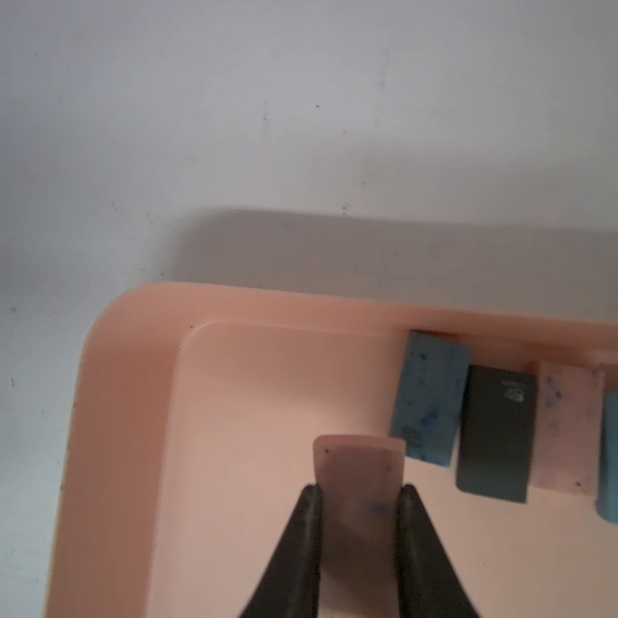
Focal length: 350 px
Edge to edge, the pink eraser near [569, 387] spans 2.5 centimetres.
